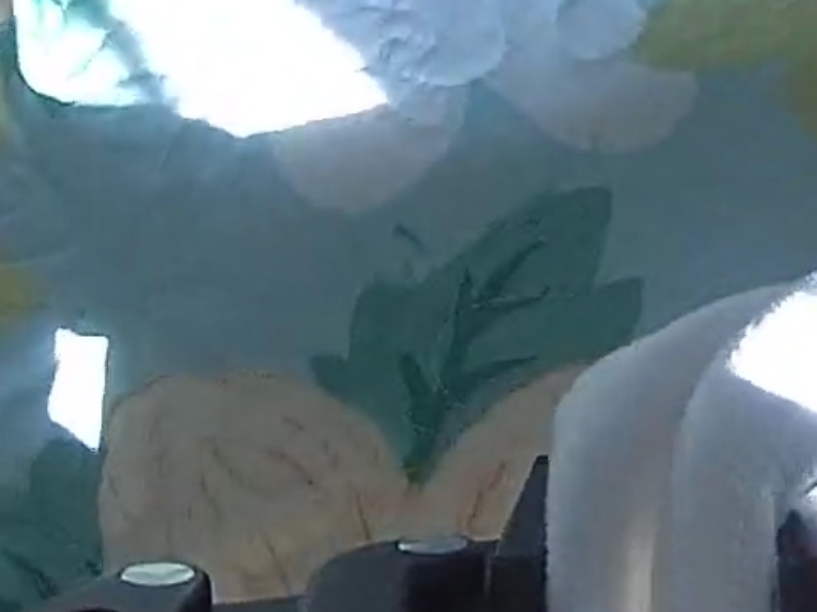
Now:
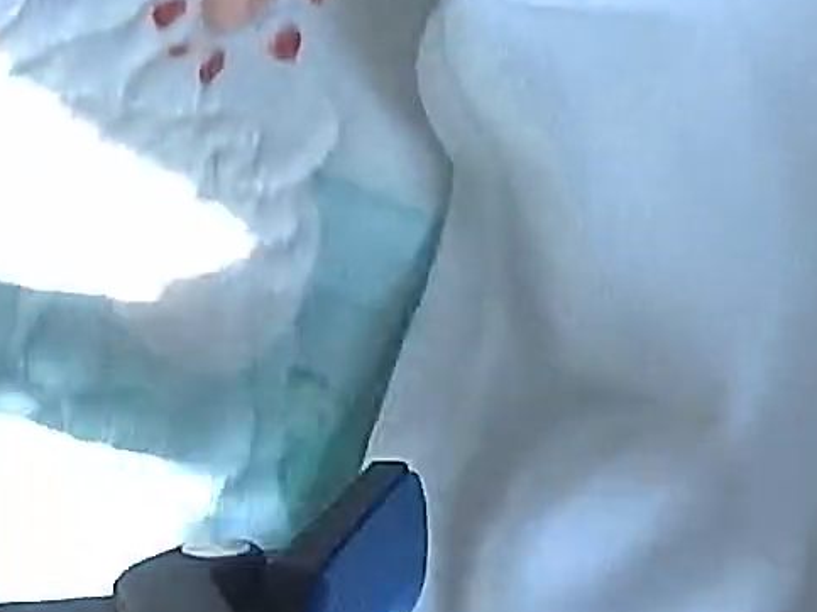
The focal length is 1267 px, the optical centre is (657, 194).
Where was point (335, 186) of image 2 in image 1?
[486, 96]
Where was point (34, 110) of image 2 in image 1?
out of view
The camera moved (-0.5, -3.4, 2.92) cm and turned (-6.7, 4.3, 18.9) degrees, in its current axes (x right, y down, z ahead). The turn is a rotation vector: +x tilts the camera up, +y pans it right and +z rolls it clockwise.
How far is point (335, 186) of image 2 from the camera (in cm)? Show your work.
In image 1: (486, 96)
Lens distortion: small
Without the rotation = (486, 96) rotated by (6.7, -4.3, -18.9) degrees = (339, 24)
Parallax in y = 24 − 186 = -162 px
Pixels from centre = 24 − 194 = -170 px
Depth = (focal length × move down − pixels from centre × move ahead) / parallax = (1267 × (-3.4) − (-170) × 2.92) / (-162) = (-4307.8 − (-496.4)) / (-162) = -3811.4 / (-162) = 23.5 cm
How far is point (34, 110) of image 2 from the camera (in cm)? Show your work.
In image 1: out of view, so can't triangulate
Estimated depth ≈ 25.8 cm
